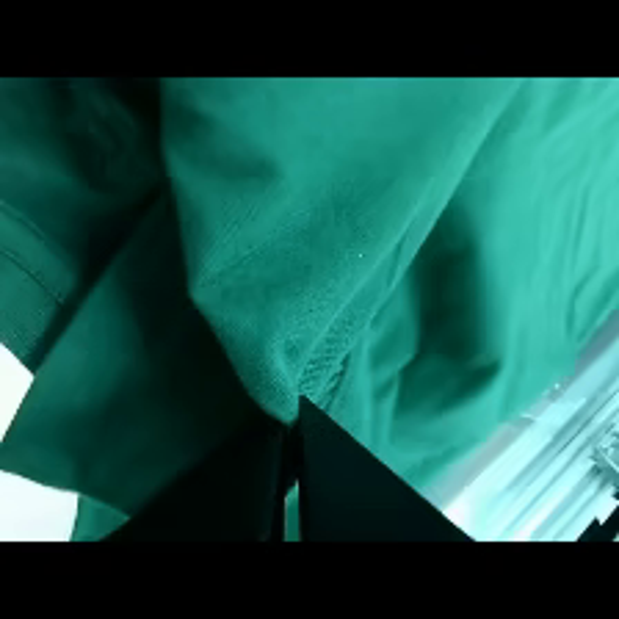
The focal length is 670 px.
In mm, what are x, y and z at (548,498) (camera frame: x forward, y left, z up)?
(526, -206, -142)

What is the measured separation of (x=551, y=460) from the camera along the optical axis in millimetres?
518

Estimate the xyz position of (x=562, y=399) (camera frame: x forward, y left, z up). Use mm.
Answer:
(475, -196, -57)

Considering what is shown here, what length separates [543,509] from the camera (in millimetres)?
523

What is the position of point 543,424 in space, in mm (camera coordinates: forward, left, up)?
(469, -180, -74)

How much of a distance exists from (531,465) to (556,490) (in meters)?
0.057

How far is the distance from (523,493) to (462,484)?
12.1 centimetres

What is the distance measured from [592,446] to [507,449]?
14.9 cm

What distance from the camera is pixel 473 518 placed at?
1.509 feet

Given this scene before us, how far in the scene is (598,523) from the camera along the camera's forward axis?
2.327ft

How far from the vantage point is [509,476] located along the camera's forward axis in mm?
471

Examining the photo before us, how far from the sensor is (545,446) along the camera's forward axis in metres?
0.495

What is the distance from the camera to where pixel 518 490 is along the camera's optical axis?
49.9cm

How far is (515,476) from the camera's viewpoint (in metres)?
0.479

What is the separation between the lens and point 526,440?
0.460 m
